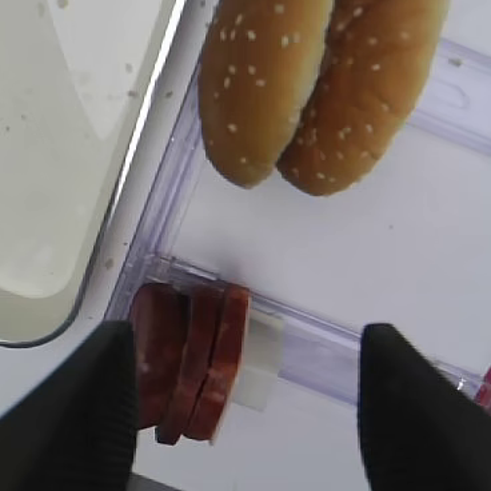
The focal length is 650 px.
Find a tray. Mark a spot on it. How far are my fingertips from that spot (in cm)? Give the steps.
Where the fingertips would meet: pixel (248, 373), depth ~ 11.9 cm
Tray: pixel (442, 246), depth ~ 27.5 cm
Ahead = object depth - fingertip depth = 27.5 - 11.9 = 15.6 cm
Right of the fingertips ~ 8.2 cm
Down from the fingertips ~ -1.1 cm
Straight-line distance = sqrt(ahead**2 + right**2 + down**2) = sqrt(15.6**2 + 8.2**2 + (-1.1)**2) = 17.7 cm
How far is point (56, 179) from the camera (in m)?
0.274
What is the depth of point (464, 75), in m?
0.253
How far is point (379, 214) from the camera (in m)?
0.273
